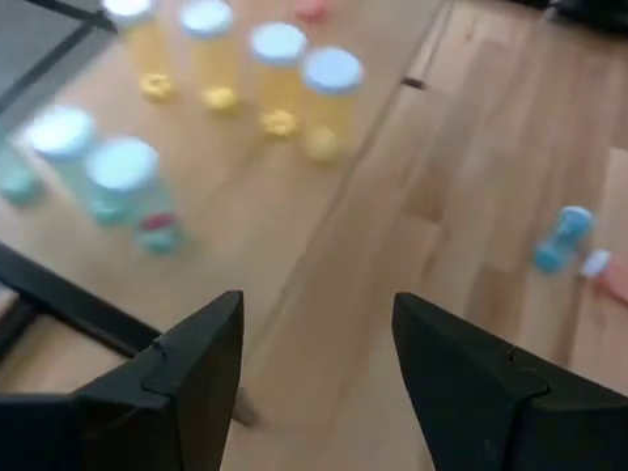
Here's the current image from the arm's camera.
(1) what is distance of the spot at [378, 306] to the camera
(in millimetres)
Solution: 362 mm
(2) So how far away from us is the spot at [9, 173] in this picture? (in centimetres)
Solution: 21.2 cm
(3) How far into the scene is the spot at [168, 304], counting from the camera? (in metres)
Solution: 0.204 m
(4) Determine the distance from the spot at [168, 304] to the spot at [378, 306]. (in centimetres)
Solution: 20.4 cm
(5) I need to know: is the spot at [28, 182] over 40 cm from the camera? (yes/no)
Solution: no
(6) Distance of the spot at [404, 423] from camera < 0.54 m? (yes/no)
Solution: yes
